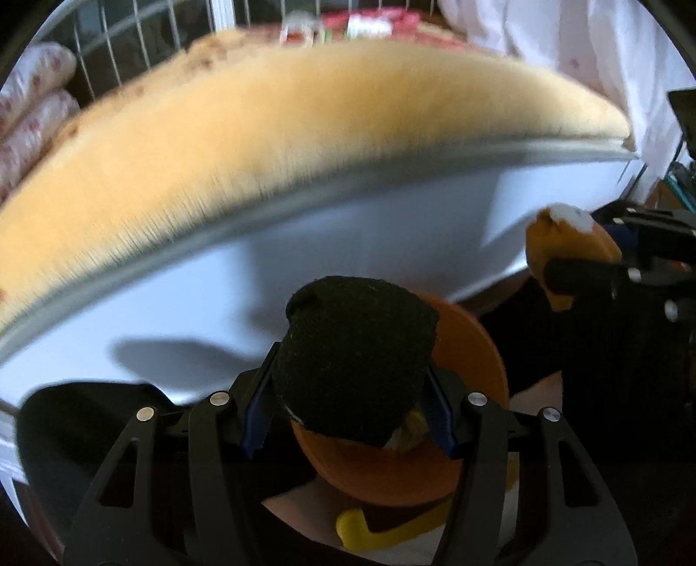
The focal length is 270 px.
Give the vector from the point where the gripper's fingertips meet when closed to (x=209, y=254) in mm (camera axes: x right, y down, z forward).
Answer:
(-104, -56, 49)

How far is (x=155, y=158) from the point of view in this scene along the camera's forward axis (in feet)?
0.286

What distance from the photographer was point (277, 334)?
0.323m

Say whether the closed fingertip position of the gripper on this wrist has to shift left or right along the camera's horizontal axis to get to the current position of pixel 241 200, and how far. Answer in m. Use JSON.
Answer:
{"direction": "left", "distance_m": 0.050}

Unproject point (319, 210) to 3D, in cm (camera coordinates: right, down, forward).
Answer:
(-2.3, -5.3, 19.3)

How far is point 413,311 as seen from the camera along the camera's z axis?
3.61 inches

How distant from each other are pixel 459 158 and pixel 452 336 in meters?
0.223

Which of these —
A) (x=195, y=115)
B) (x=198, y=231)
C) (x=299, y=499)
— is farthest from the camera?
(x=299, y=499)

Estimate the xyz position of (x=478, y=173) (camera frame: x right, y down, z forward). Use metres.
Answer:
(0.124, -0.105, 0.222)

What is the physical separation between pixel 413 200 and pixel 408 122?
10.8 cm

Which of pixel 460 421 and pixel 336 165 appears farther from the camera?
pixel 336 165

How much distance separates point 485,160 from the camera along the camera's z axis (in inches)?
6.78

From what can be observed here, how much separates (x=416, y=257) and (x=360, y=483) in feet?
0.876

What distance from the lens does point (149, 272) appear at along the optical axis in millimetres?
151

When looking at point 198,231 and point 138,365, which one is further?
point 138,365

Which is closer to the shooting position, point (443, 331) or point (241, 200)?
point (241, 200)

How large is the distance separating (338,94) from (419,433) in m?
0.444

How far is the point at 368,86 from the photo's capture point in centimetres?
10.8

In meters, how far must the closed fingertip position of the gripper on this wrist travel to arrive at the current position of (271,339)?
0.224

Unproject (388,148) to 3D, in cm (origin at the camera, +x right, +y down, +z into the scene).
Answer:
(2.0, -7.0, 12.6)

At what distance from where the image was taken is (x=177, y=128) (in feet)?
0.294

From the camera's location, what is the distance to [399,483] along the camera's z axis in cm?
24.3

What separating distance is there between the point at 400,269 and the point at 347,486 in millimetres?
250

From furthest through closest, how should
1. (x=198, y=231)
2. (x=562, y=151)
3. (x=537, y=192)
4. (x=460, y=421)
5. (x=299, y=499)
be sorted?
(x=299, y=499), (x=537, y=192), (x=562, y=151), (x=198, y=231), (x=460, y=421)

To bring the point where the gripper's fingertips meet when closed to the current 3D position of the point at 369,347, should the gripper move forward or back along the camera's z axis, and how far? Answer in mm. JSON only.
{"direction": "back", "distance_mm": 53}

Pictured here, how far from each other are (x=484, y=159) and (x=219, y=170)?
0.591 ft

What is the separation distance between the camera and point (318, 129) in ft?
0.348
